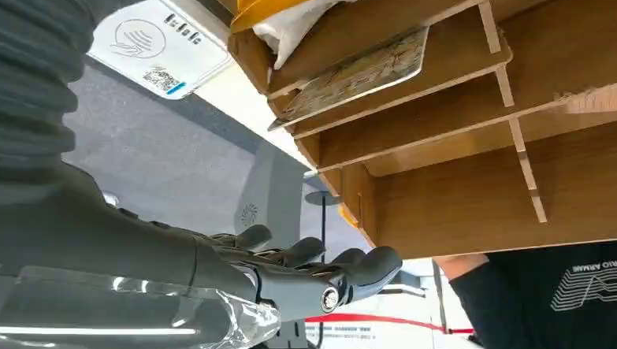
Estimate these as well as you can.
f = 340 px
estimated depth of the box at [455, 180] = 9 in
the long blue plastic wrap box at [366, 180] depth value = Not in this picture
